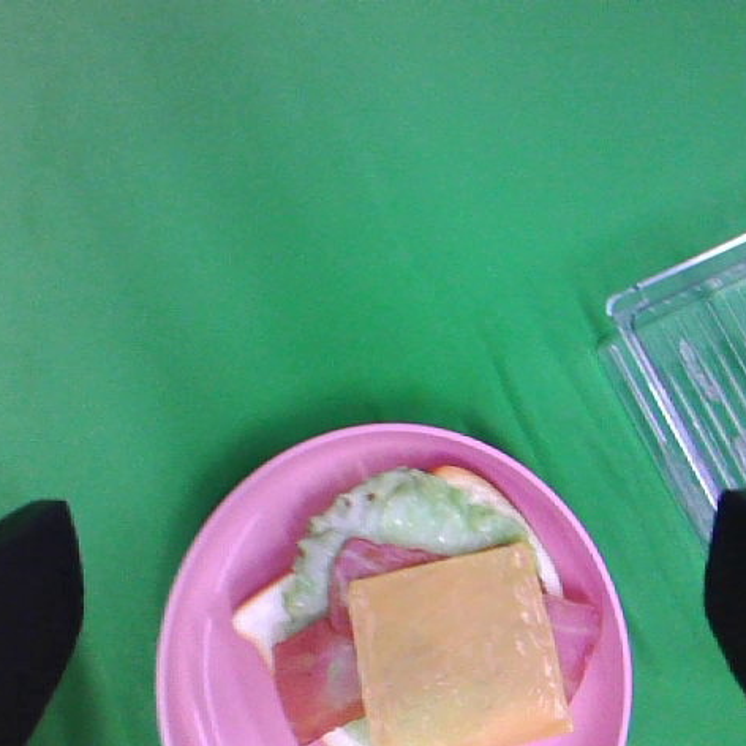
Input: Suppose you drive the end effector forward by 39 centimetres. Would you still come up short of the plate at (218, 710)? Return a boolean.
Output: false
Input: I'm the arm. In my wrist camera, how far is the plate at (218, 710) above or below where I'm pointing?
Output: Jog 19.7 centimetres down.
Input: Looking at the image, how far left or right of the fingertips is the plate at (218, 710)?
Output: Approximately 7.3 centimetres left.
